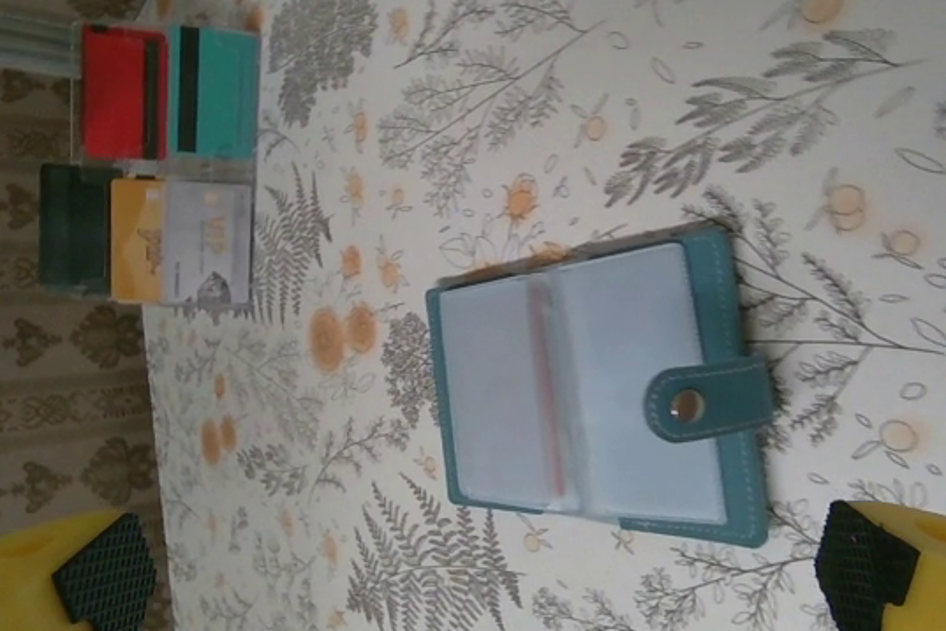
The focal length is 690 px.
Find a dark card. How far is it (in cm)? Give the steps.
Pixel: (76, 228)
Edge pixels: (70, 289), (79, 166)
Size in pixels = √((79 - 70)² + (289 - 166)²) = 123 px
Real size ≈ 8.9 cm
Depth = focal length · real size / size in pixels = 690 · 8.9 / 123 = 49.9 cm
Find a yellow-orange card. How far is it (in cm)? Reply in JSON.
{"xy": [138, 237], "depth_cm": 48.1}
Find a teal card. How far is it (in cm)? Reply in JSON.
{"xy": [224, 89], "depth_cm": 47.9}
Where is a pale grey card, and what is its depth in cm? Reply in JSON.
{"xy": [208, 240], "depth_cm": 48.9}
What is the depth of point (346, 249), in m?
0.407
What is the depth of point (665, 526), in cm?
24.3
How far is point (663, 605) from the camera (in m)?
0.253
